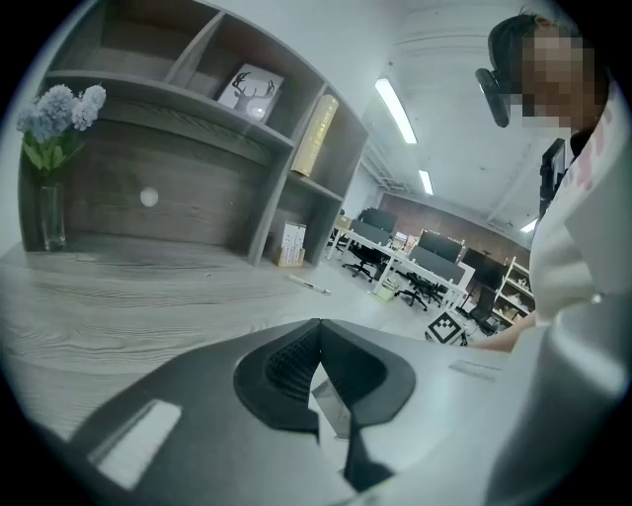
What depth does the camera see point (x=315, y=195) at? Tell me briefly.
Point (x=315, y=195) appears at a camera distance of 58.9 centimeters.
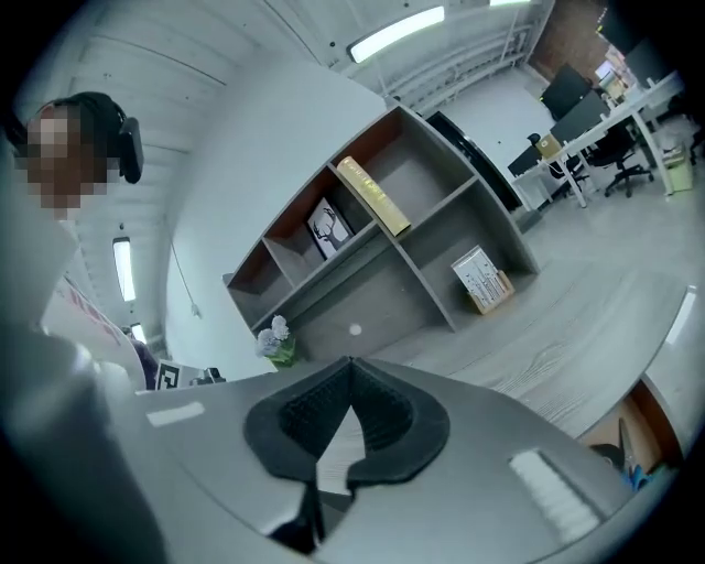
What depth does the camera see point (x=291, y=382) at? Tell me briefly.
Point (x=291, y=382) appears at a camera distance of 6.8 centimeters.
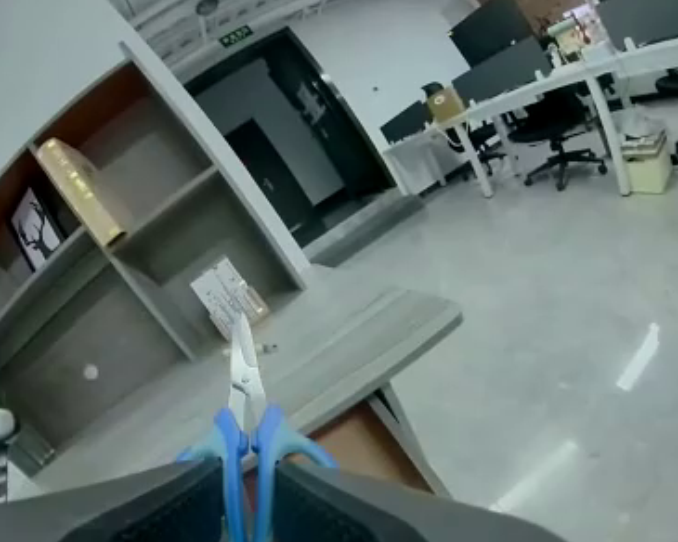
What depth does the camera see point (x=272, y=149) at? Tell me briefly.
Point (x=272, y=149) appears at a camera distance of 368.2 centimeters.
